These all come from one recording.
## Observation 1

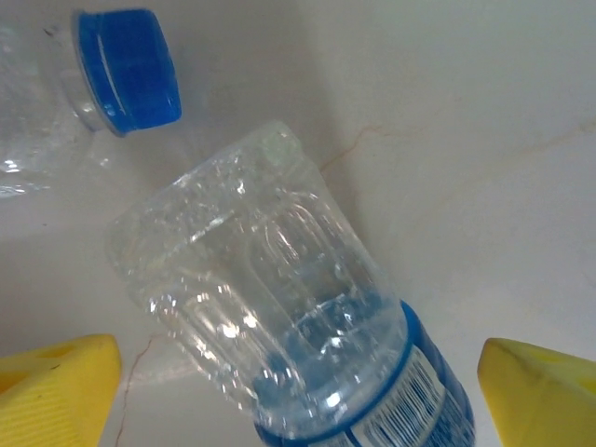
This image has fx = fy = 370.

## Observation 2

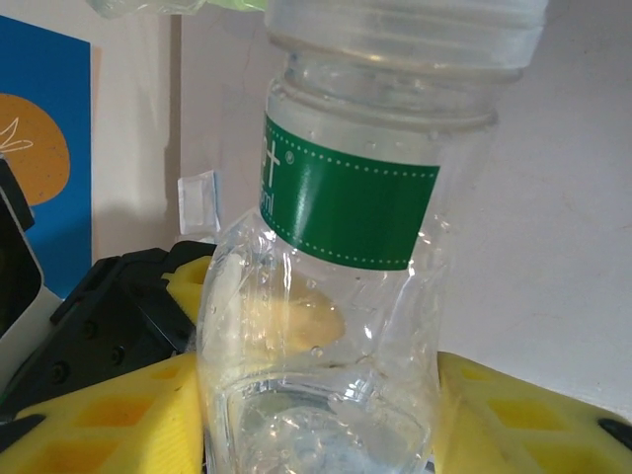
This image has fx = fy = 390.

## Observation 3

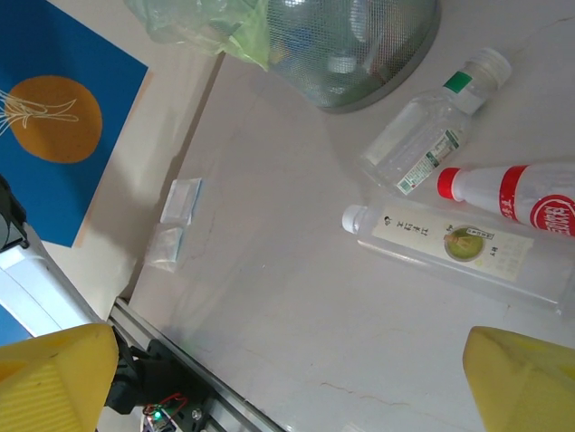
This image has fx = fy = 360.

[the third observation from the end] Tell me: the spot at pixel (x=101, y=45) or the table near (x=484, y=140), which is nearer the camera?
Comparing the spot at pixel (x=101, y=45) and the table near (x=484, y=140), the smaller distance from the camera belongs to the spot at pixel (x=101, y=45).
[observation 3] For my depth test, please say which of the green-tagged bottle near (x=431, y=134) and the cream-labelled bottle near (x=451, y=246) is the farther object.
Comparing the cream-labelled bottle near (x=451, y=246) and the green-tagged bottle near (x=431, y=134), the more distant object is the green-tagged bottle.
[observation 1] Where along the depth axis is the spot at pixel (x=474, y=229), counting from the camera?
From where the picture was taken, the spot at pixel (x=474, y=229) is about 6.0 inches away.
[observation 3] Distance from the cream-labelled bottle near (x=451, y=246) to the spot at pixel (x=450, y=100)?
The Euclidean distance from the spot at pixel (x=450, y=100) to the cream-labelled bottle near (x=451, y=246) measures 5.9 inches.
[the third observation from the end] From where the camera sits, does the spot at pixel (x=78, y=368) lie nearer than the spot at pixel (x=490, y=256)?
yep
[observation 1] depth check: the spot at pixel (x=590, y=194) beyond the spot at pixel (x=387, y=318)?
yep
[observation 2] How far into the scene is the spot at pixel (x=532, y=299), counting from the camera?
The spot at pixel (x=532, y=299) has a depth from the camera of 12.3 inches.
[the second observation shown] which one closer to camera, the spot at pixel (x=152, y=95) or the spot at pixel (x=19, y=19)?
Between the spot at pixel (x=19, y=19) and the spot at pixel (x=152, y=95), the nearer to the camera turns out to be the spot at pixel (x=19, y=19).
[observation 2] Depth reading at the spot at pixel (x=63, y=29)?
The distance from the camera to the spot at pixel (x=63, y=29) is 23.3 inches.
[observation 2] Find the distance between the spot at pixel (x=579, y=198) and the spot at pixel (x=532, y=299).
The straight-line distance between the spot at pixel (x=579, y=198) and the spot at pixel (x=532, y=299) is 3.4 inches.
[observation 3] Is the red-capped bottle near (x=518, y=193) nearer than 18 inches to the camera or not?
yep
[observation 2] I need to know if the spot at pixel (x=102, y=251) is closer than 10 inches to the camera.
nope
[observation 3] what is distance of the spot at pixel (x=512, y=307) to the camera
The distance between the lens and the spot at pixel (x=512, y=307) is 11.3 inches.
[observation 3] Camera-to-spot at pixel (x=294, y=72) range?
The spot at pixel (x=294, y=72) is at a depth of 17.1 inches.
